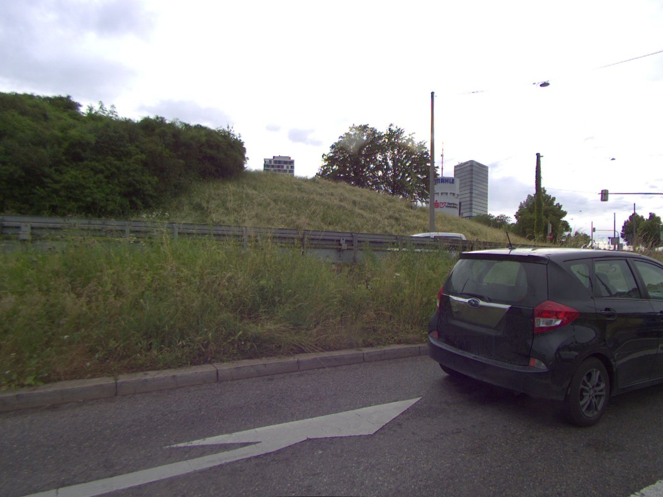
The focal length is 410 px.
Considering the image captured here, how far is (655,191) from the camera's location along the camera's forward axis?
3419 cm

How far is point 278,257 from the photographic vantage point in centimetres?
739

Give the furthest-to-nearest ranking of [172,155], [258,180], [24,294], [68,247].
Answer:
[258,180] > [172,155] > [68,247] > [24,294]

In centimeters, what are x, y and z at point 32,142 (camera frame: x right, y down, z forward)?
(-1455, -497, 1952)

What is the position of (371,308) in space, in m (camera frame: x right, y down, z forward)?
(0.63, 0.91, 6.49)

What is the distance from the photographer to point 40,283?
5.11m

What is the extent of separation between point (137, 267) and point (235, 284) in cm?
152

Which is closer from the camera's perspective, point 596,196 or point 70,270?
point 70,270

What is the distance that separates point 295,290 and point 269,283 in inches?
16.2

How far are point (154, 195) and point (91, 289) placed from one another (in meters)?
20.5

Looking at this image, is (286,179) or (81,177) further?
(286,179)

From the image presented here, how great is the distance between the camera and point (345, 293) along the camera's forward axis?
21.8ft

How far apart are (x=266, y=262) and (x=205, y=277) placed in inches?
53.8

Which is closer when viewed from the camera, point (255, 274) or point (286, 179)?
point (255, 274)

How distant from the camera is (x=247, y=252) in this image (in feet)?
23.6

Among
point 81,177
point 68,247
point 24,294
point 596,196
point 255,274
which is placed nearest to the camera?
point 24,294

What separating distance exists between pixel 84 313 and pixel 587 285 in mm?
5589

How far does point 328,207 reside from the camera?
31.0 m

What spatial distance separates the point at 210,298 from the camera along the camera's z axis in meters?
5.73

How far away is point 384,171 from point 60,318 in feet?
155

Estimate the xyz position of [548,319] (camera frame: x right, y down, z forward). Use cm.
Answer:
(187, 59, 356)

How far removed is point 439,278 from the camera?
4323mm

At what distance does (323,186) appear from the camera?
37234 millimetres
